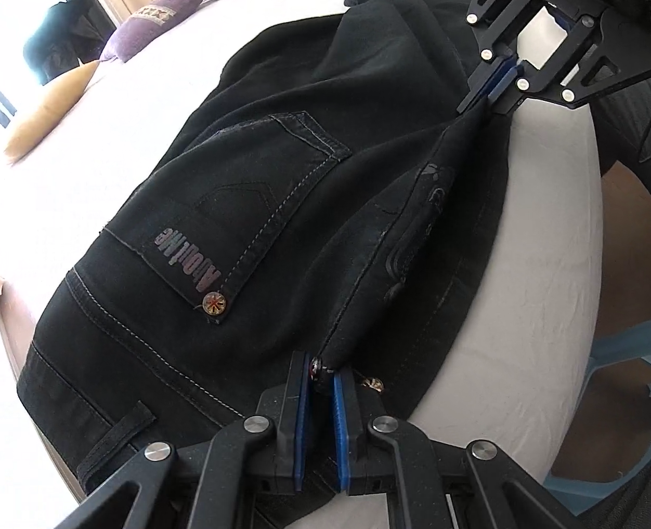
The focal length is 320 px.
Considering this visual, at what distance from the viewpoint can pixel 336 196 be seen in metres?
0.144

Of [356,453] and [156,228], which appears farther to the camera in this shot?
[156,228]

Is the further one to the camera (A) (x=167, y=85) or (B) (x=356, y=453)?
(A) (x=167, y=85)

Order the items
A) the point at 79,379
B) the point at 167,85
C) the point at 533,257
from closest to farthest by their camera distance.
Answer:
the point at 79,379
the point at 533,257
the point at 167,85

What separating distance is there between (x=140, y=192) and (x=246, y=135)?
0.063 meters

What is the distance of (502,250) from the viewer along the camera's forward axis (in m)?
0.145

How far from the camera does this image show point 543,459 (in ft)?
0.314

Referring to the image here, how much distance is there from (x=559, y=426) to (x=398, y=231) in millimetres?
118

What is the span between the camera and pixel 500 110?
13.6 cm

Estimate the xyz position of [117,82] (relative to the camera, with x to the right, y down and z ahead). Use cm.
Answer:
(-48.6, -43.9, 53.9)

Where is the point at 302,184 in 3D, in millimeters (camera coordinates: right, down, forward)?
(-11, -38, 145)

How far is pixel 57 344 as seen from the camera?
102mm

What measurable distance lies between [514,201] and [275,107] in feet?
0.493

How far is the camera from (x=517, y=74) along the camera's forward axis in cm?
11.0

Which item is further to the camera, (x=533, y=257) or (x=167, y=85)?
(x=167, y=85)

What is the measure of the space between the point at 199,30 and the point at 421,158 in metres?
0.727

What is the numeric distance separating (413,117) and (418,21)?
0.440 ft

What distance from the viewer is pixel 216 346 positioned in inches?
4.67

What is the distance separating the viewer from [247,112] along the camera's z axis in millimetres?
173

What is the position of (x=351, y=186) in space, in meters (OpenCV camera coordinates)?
(0.012, -0.037, 0.146)

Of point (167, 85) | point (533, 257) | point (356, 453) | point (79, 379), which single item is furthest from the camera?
point (167, 85)

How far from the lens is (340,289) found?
4.87 inches

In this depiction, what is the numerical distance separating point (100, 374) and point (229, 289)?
7.1cm
